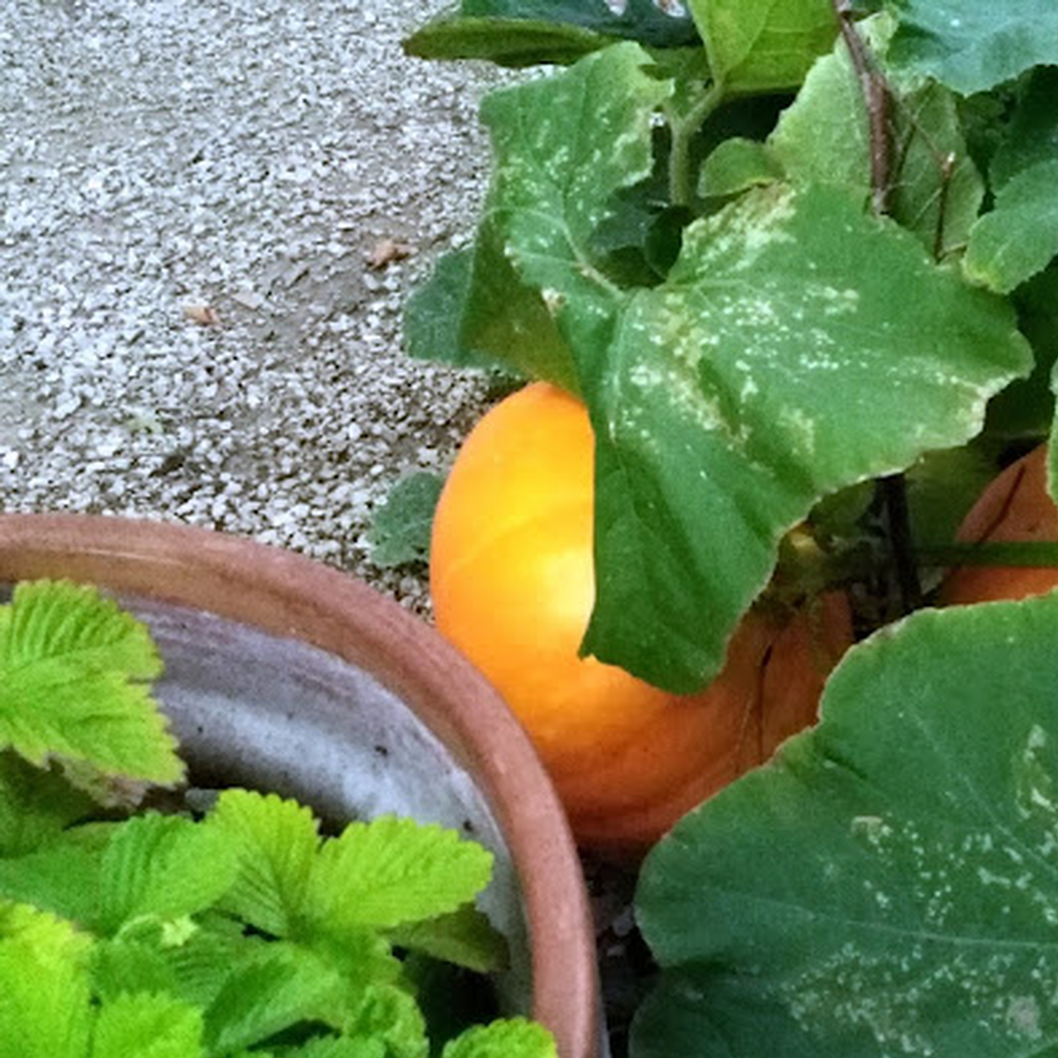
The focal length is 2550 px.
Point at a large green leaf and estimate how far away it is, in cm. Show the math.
Location: (720, 361)
Opposite edges: (538, 81), (812, 506)
Size in the image = sqrt((812 - 538)^2 + (506 - 81)^2) = 506 px
Actual size: about 20.2 cm
Depth = focal length * actual size / size in the image = 2550 * 20.2 / 506 = 101.8 cm
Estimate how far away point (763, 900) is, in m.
1.00
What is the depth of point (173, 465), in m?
1.44
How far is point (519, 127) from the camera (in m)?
1.08
